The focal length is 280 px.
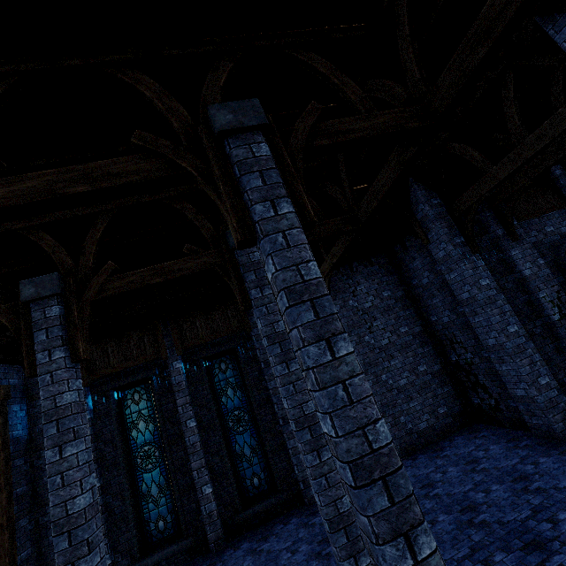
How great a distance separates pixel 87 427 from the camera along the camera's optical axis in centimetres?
510

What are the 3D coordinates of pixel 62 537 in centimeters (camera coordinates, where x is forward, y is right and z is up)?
(426, -332, -383)

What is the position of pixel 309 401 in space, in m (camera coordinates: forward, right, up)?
(5.39, 0.51, -2.25)

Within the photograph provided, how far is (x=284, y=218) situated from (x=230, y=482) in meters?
9.30

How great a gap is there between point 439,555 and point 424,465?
7831mm

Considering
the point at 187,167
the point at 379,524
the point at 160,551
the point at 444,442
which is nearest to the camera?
the point at 379,524

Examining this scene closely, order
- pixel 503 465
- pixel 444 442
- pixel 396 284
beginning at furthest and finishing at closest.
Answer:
pixel 396 284
pixel 444 442
pixel 503 465

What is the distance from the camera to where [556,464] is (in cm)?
649

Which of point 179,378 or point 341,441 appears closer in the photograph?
point 341,441

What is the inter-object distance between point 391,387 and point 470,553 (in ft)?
17.9

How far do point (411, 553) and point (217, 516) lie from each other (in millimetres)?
8422

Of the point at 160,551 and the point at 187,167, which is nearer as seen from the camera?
the point at 187,167

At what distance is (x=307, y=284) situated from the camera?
290cm

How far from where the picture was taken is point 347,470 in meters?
2.41

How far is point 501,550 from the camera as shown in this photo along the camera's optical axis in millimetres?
4875

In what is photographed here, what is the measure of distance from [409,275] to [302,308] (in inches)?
392

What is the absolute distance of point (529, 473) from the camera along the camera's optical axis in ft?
21.4

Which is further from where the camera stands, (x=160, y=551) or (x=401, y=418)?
(x=401, y=418)

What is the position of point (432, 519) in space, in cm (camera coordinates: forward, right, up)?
(623, 330, -521)

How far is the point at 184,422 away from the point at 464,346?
976 centimetres

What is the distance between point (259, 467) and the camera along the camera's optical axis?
30.9 feet

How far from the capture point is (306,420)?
525cm

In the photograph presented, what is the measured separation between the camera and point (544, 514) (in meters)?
5.28
